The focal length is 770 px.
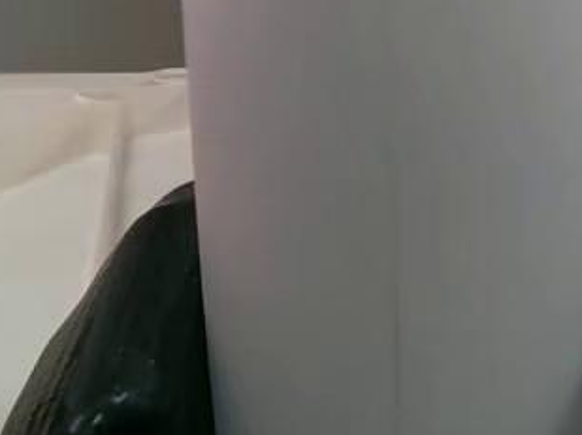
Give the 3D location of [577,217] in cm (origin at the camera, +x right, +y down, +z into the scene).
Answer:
(2.3, 0.0, 6.0)

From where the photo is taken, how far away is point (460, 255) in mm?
58

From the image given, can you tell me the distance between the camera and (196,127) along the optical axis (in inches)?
2.56

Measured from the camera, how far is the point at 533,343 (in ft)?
0.198

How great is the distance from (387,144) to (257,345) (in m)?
0.020

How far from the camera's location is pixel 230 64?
0.059 m

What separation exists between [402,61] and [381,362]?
0.023 meters

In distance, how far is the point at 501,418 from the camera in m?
0.062

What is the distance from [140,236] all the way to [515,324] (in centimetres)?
3.4

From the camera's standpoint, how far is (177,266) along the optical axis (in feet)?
0.219

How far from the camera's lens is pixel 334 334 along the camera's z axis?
0.199 feet

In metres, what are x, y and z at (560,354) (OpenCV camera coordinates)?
(0.021, 0.011, 0.061)

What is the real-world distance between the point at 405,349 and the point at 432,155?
0.015 m

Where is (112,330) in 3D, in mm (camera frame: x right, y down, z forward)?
(-14, 9, 61)

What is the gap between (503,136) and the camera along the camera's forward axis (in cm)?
5.6

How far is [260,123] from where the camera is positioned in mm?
59

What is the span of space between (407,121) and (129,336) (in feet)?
0.088
